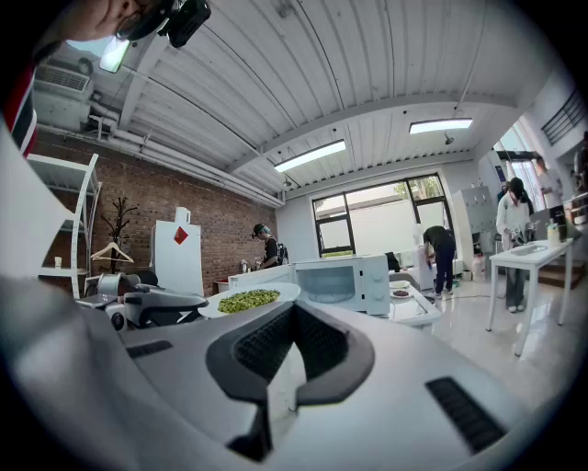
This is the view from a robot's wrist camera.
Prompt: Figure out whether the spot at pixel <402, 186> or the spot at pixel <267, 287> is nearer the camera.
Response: The spot at pixel <267, 287>.

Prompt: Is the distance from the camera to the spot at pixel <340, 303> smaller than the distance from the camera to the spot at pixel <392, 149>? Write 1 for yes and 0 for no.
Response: 1

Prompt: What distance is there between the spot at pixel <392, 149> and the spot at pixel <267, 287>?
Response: 3.38 meters.

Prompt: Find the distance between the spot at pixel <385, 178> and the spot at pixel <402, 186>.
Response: 0.52 meters.

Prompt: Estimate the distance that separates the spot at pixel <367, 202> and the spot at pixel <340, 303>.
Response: 3.27 meters.

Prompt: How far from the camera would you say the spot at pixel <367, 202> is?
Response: 3.18 meters.

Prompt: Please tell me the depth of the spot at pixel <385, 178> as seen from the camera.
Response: 2.82 meters.

